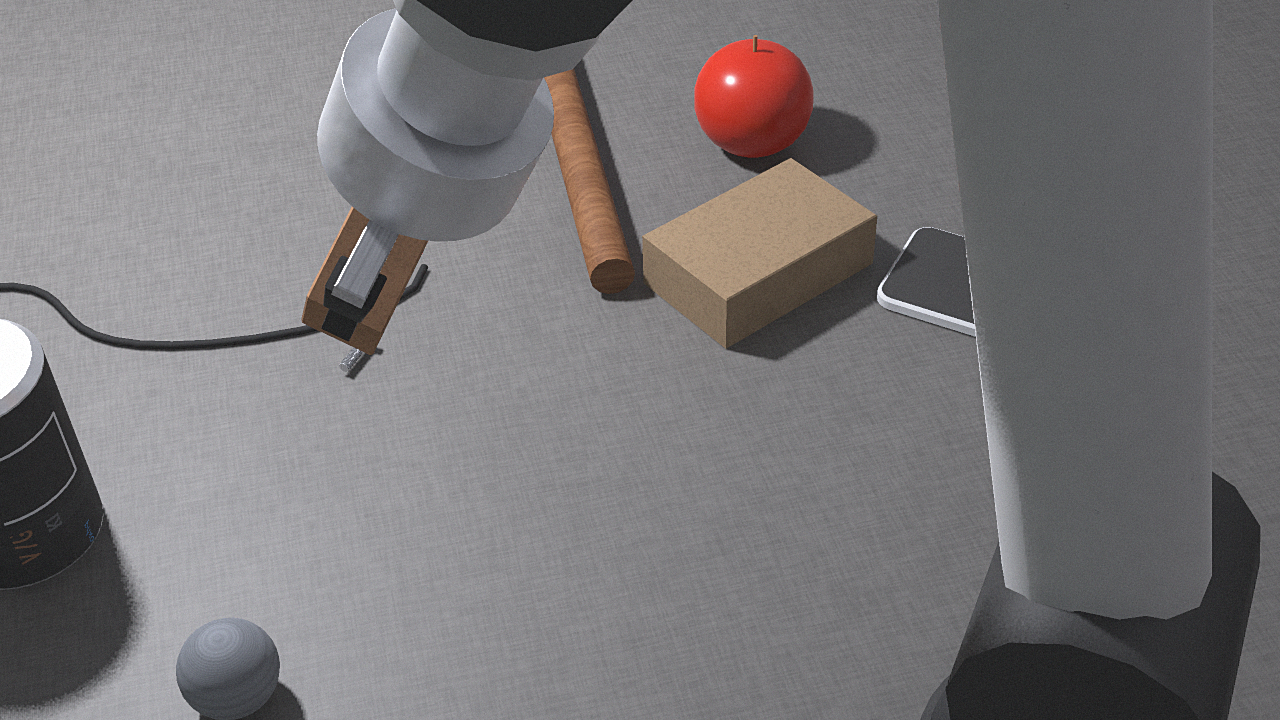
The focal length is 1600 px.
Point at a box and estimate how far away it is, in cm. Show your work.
Pixel: (758, 251)
Edges: (667, 301), (848, 196)
Span in the image = sqrt((848 - 667)**2 + (301 - 196)**2) = 209 px
Physical span ~ 11.6 cm
Depth = focal length * physical span / span in the image = 1600 * 11.6 / 209 = 88.8 cm
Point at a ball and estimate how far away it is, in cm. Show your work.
Pixel: (227, 668)
Edges: (176, 668), (279, 668)
Span in the image = 279 - 176 = 103 px
Physical span ~ 4.2 cm
Depth = focal length * physical span / span in the image = 1600 * 4.2 / 103 = 65.2 cm
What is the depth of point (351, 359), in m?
0.836
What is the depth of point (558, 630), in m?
0.716
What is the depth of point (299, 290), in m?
0.890
